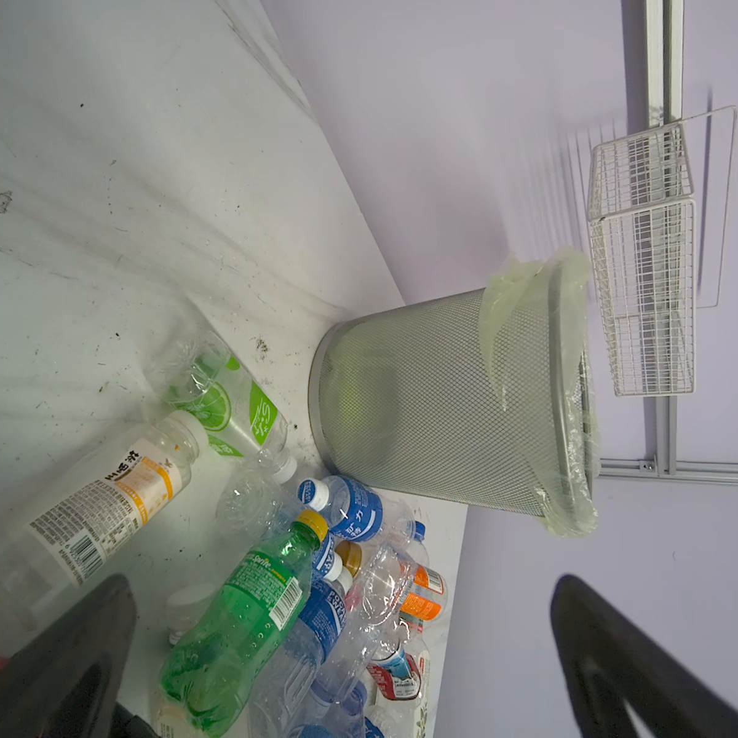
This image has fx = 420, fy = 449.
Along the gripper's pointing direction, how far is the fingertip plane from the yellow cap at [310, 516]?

218 mm

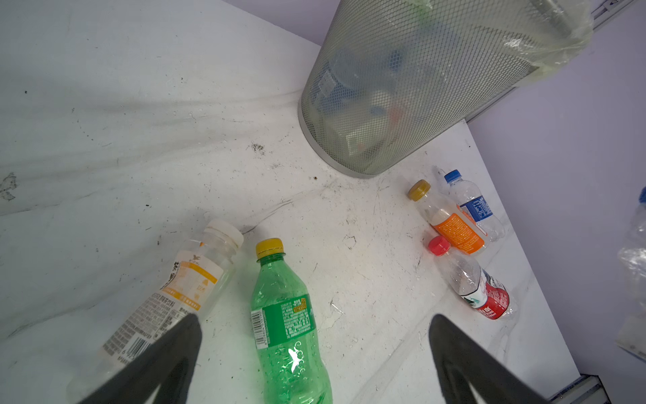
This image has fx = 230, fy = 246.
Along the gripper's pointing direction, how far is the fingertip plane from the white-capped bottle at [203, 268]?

90 mm

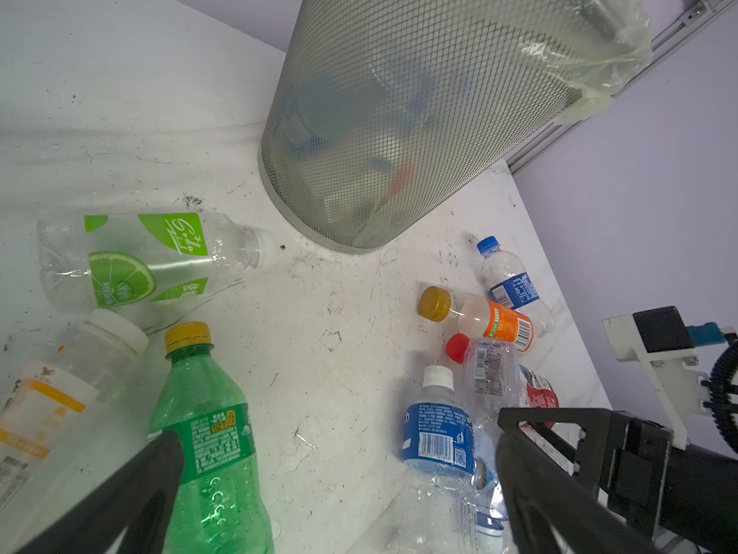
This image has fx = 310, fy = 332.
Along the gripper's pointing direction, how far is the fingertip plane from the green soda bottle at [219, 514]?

41 mm

